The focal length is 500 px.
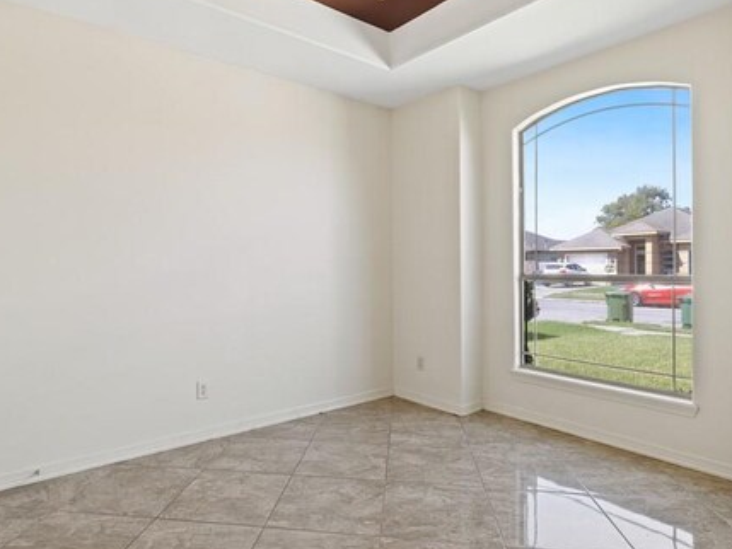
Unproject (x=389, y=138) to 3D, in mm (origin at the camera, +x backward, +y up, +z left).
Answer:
(-4908, 1346, -223)

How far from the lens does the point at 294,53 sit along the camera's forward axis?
357 cm

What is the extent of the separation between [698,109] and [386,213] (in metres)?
2.54

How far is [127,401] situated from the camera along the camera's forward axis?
325 cm

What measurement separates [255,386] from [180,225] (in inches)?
55.1

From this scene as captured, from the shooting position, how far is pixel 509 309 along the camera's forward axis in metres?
4.32

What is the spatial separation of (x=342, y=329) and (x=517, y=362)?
1542 mm

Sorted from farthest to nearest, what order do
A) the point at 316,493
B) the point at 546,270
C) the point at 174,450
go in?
the point at 546,270, the point at 174,450, the point at 316,493

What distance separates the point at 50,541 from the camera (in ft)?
7.45

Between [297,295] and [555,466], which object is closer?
[555,466]

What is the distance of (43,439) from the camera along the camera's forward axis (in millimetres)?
2900

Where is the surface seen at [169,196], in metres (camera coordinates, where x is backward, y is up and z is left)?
(-3.42, 0.55, 1.40)

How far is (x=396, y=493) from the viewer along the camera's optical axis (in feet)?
9.40

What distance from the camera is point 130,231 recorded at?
10.6 feet

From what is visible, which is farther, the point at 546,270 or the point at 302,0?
the point at 546,270

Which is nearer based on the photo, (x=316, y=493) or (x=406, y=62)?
(x=316, y=493)

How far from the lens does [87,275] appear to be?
3056 millimetres

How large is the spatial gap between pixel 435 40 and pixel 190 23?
1.69 meters

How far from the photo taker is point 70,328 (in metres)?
3.00

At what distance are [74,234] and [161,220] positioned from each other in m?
0.57

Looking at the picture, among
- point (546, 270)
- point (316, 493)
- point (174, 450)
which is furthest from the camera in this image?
point (546, 270)

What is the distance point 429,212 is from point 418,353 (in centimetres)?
132

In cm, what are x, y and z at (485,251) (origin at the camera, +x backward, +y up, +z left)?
(-448, 21, -104)
